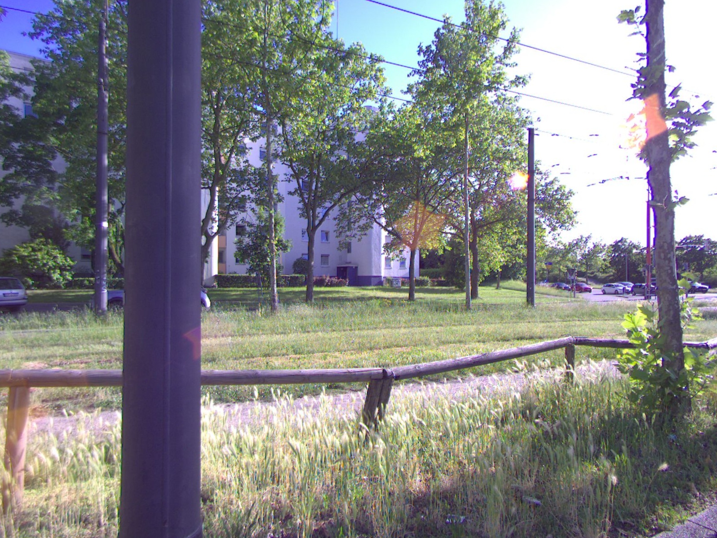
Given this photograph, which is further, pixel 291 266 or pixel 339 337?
pixel 291 266

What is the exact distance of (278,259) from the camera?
43339 mm

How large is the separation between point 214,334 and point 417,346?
4627 millimetres

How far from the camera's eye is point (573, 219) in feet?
108

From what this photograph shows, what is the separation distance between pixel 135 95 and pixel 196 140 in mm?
286

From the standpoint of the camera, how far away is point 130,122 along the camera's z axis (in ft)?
5.75

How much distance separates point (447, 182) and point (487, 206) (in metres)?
5.52

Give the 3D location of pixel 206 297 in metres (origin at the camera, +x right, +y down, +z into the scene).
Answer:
(-5.72, 1.05, 16.36)

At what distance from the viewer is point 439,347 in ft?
27.8

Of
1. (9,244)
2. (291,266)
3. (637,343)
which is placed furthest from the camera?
(291,266)

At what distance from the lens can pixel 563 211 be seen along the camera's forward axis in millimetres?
32933

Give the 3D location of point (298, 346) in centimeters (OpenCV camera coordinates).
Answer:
(-115, 141, 833)

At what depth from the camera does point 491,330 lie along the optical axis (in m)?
11.0

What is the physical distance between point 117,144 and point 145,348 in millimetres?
6440

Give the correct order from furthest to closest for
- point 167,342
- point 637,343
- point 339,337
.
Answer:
1. point 339,337
2. point 167,342
3. point 637,343

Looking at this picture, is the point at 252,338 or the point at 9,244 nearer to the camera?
the point at 252,338

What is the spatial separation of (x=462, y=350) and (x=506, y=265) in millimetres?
63745

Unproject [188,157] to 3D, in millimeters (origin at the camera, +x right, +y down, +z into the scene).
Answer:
(-810, -511, 2078)

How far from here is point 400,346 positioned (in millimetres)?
8563

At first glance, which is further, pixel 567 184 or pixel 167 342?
pixel 567 184

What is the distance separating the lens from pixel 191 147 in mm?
2013

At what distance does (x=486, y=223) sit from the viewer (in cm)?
3726

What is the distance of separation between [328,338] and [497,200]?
80.4 ft
